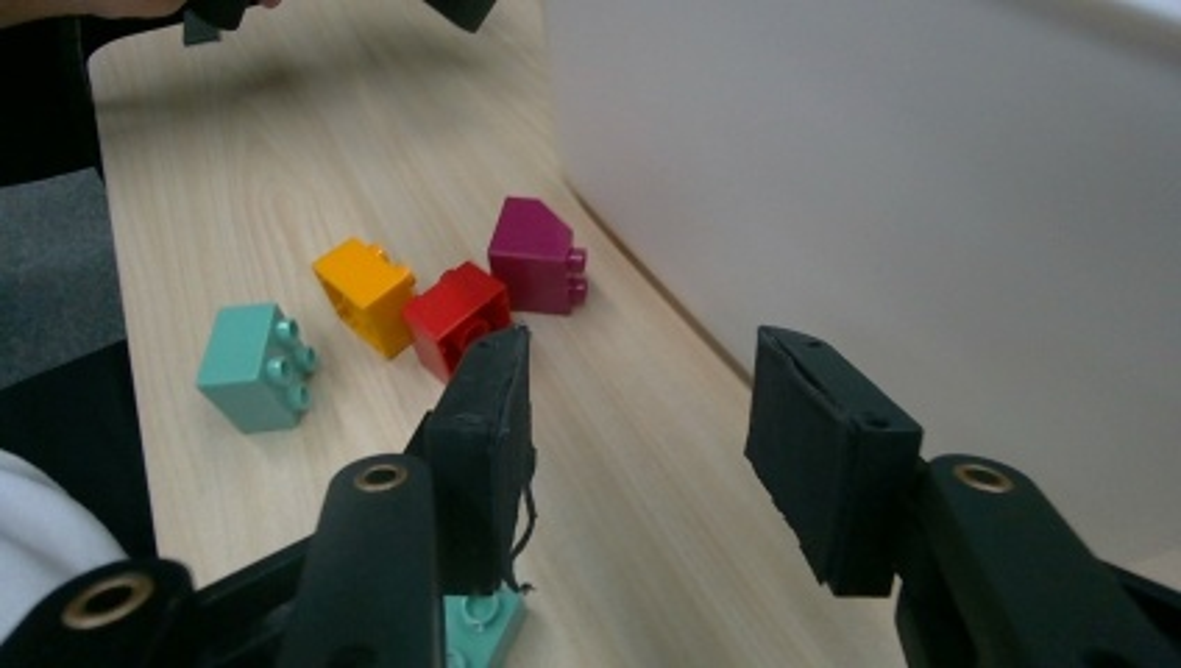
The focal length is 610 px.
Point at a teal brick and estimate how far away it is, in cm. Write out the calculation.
Location: (257, 363)
Edges: (239, 430), (280, 309)
Span in the image = sqrt((280 - 239)^2 + (430 - 309)^2) = 128 px
Real span ≈ 4.3 cm
Depth = focal length * real span / span in the image = 610 * 4.3 / 128 = 20.5 cm
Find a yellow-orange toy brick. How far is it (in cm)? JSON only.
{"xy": [366, 282], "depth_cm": 20.8}
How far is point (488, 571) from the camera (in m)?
0.074
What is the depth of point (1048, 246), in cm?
10.0
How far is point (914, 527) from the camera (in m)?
0.070
